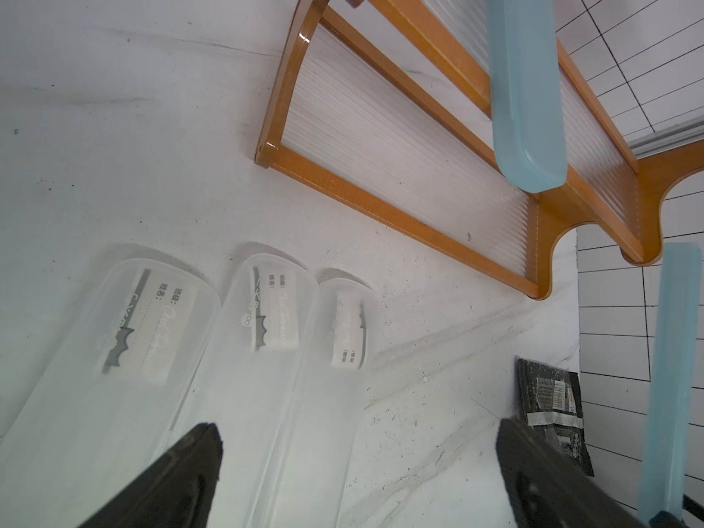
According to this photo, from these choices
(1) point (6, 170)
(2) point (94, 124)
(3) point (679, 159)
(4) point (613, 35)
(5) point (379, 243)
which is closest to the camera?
(1) point (6, 170)

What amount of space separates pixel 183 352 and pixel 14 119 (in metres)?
0.17

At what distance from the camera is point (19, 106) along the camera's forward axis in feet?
0.59

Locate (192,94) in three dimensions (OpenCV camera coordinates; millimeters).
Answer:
(-131, -129, 239)

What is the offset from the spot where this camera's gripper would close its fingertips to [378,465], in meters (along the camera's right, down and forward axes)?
(0.029, 0.149, 0.218)

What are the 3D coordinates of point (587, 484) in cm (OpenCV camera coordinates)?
(5.6, 4.9, 7.2)

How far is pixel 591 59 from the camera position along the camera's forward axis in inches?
21.10

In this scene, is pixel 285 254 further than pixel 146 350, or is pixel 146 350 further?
pixel 285 254

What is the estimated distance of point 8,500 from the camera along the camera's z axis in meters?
0.16

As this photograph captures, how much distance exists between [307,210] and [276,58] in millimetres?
142

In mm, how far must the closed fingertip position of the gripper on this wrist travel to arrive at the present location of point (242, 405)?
179

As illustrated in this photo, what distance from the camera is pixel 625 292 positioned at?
62.0 centimetres

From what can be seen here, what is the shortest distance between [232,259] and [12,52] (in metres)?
0.18

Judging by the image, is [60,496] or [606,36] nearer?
[60,496]

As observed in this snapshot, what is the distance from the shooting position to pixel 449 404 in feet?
1.27

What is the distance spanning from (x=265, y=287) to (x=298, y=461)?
14.8 cm

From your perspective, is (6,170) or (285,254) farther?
(285,254)

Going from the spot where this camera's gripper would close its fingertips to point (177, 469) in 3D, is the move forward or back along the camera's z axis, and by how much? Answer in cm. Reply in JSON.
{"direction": "back", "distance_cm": 2.6}

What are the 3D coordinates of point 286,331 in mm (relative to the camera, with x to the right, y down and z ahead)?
(-60, 57, 267)

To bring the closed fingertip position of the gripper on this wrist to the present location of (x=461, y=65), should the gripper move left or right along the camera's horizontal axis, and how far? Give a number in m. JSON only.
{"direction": "right", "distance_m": 0.072}

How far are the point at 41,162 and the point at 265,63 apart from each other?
0.19 metres

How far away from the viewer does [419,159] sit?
1.272 feet

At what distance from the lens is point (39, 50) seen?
0.19 metres

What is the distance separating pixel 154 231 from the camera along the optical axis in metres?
0.22

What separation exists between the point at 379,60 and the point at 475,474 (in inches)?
20.24

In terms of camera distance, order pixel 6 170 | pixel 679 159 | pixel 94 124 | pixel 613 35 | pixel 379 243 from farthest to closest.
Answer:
pixel 613 35 → pixel 679 159 → pixel 379 243 → pixel 94 124 → pixel 6 170

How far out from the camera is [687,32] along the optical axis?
1.558 feet
